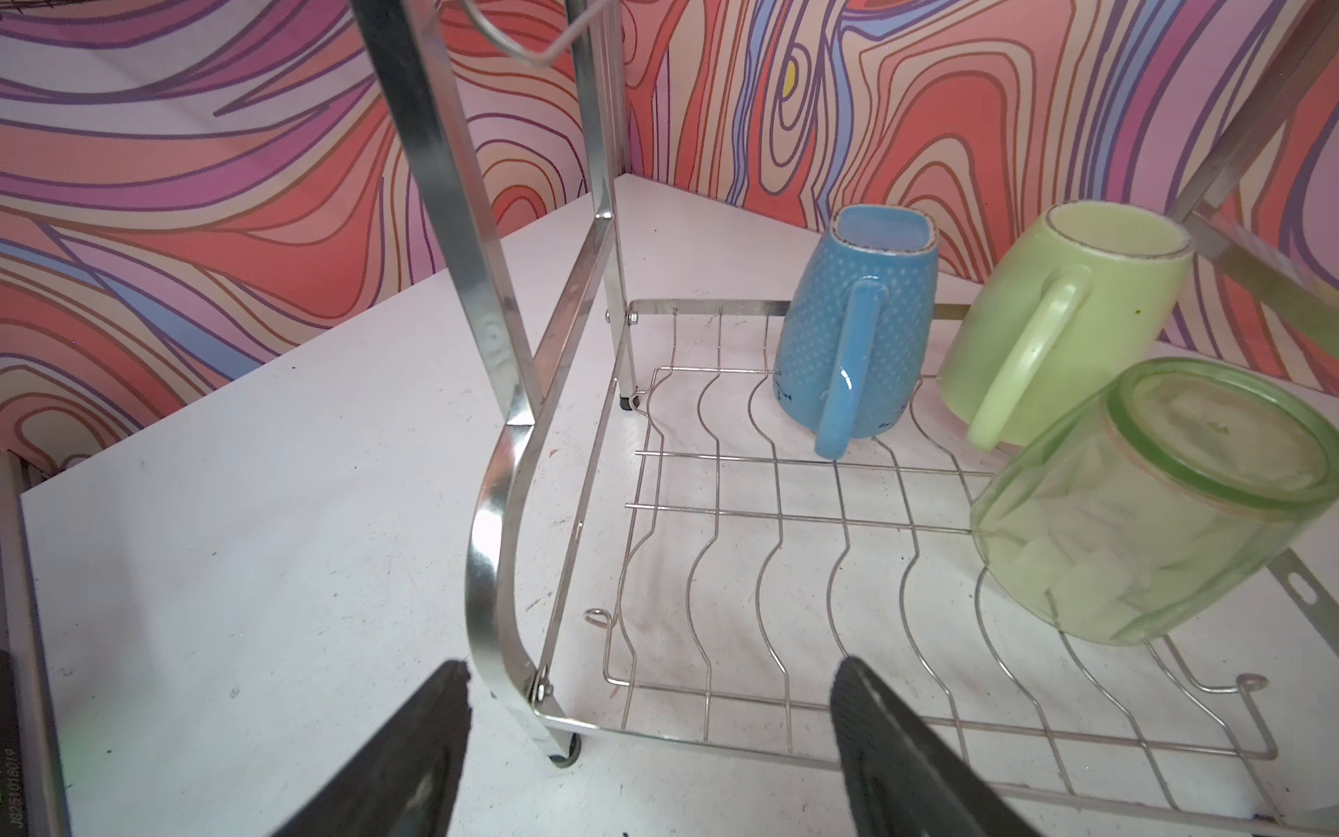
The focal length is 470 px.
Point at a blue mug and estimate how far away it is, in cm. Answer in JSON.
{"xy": [862, 309], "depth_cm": 21.9}
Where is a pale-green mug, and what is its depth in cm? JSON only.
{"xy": [1076, 300], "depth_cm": 21.3}
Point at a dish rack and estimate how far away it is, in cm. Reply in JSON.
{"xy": [769, 559], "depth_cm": 28.6}
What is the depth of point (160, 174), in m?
0.40
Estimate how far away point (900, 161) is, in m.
0.49
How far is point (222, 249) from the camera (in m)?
0.45
